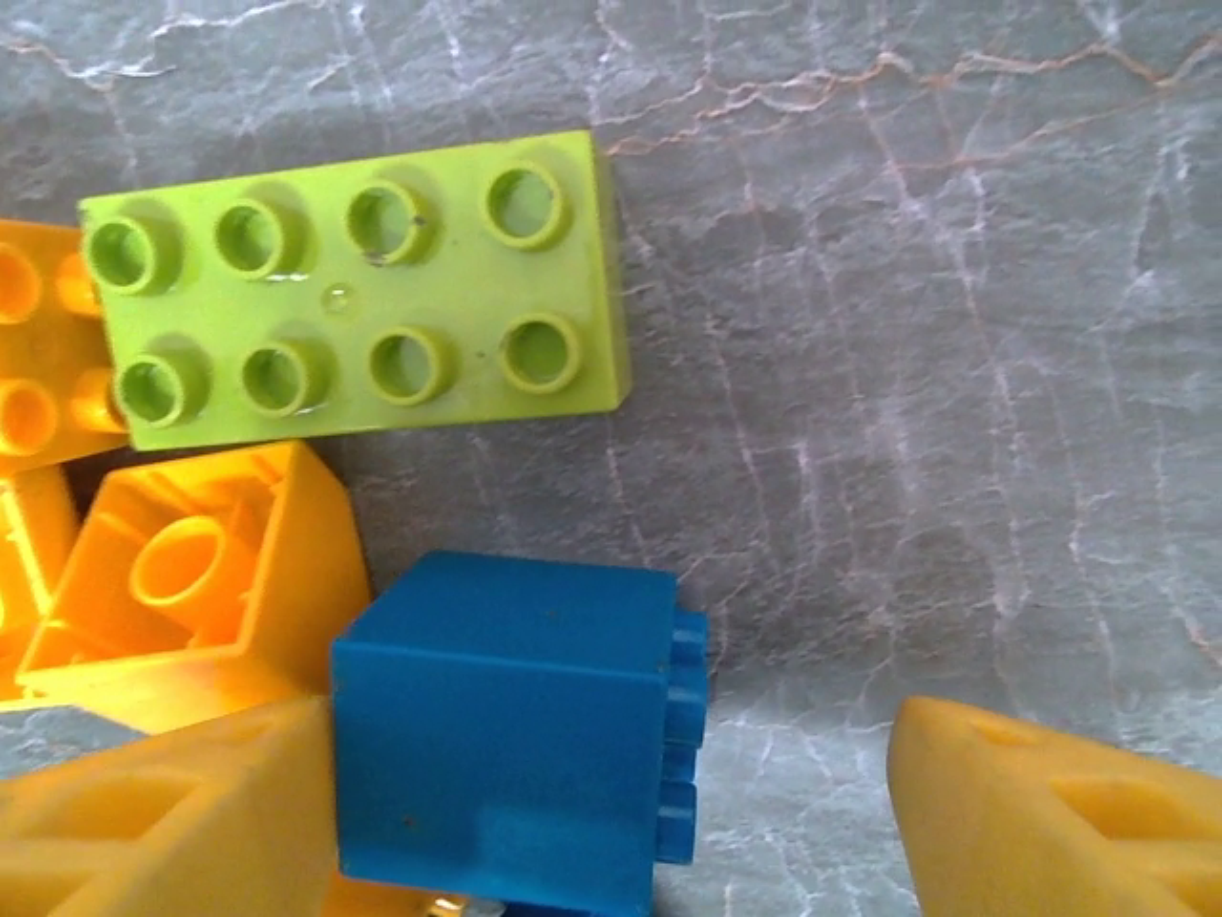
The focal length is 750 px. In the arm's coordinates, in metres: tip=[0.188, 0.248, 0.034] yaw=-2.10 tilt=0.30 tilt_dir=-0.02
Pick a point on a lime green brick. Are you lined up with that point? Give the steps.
Lime green brick: pixel (430, 287)
Going straight down, the gripper lands at: (621, 733)
Offset right in the image ≈ -0.022 m
Offset up in the image ≈ 0.055 m
Image right, in the arm's axes = (cos(yaw), sin(yaw)) = (cos(-2.10), sin(-2.10)) = (-0.505, -0.863)
Image up, in the arm's axes = (-sin(yaw), cos(yaw)) = (0.863, -0.505)
Move = offset right * image right + offset up * image up = -0.022 * (-0.505, -0.863) + 0.055 * (0.863, -0.505) = (0.059, -0.009) m
Target = tip + move = (0.188, 0.248) + (0.059, -0.009) = (0.247, 0.239) m
Length of the move = sqrt(0.059^2 + (-0.009)^2) = 0.060 m
Lined up (within 0.02 m)? 0.060 >= 0.02, so no
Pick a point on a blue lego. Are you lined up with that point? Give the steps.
Blue lego: pixel (524, 698)
Going straight down, the gripper lands at: (621, 733)
Offset right in the image ≈ -0.010 m
Offset up in the image ≈ 0.009 m
Image right, in the arm's axes = (cos(yaw), sin(yaw)) = (cos(-2.10), sin(-2.10)) = (-0.505, -0.863)
Image up, in the arm's axes = (-sin(yaw), cos(yaw)) = (0.863, -0.505)
Move = offset right * image right + offset up * image up = -0.010 * (-0.505, -0.863) + 0.009 * (0.863, -0.505) = (0.013, 0.004) m
Target = tip + move = (0.188, 0.248) + (0.013, 0.004) = (0.201, 0.252) m
Length of the move = sqrt(0.013^2 + 0.004^2) = 0.014 m
Lined up (within 0.02 m)? 0.014 < 0.02, so yes
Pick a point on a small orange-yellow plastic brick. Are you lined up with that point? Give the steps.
Small orange-yellow plastic brick: pixel (58, 411)
Going straight down, the gripper lands at: (621, 733)
Offset right in the image ≈ -0.072 m
Offset up in the image ≈ 0.040 m
Image right, in the arm's axes = (cos(yaw), sin(yaw)) = (cos(-2.10), sin(-2.10)) = (-0.505, -0.863)
Image up, in the arm's axes = (-sin(yaw), cos(yaw)) = (0.863, -0.505)
Move = offset right * image right + offset up * image up = -0.072 * (-0.505, -0.863) + 0.040 * (0.863, -0.505) = (0.071, 0.042) m
Target = tip + move = (0.188, 0.248) + (0.071, 0.042) = (0.259, 0.290) m
Length of the move = sqrt(0.071^2 + 0.042^2) = 0.082 m
Lined up (within 0.02 m)? 0.082 >= 0.02, so no
